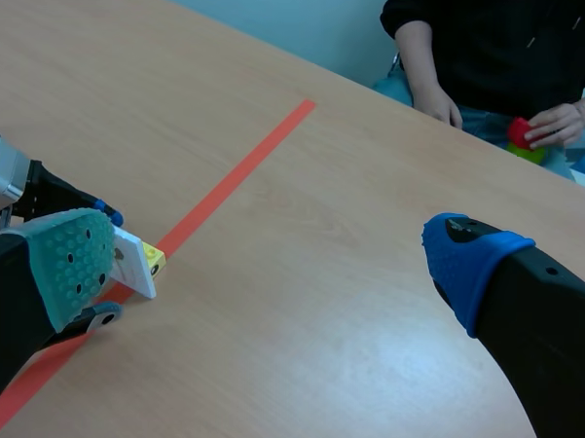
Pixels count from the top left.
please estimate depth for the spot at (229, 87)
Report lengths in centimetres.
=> It's about 55.7 centimetres away.
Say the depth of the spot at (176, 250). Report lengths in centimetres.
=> Somewhere near 38.4 centimetres.
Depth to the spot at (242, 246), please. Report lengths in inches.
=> Approximately 15.7 inches.
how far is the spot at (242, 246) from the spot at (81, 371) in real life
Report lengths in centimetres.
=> I get 17.5 centimetres.
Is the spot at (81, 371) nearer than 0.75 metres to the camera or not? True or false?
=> true
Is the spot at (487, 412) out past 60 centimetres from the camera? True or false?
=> false
